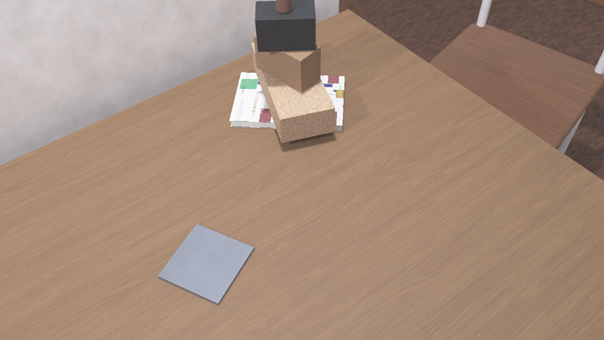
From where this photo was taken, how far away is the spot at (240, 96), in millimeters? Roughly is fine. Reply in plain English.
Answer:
About 1019 mm.
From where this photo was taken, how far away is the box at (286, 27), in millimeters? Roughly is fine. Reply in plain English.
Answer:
About 867 mm.
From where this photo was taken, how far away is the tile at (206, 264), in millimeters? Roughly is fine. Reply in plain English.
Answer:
About 791 mm.
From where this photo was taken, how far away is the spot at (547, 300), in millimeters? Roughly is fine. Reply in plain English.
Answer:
About 747 mm.
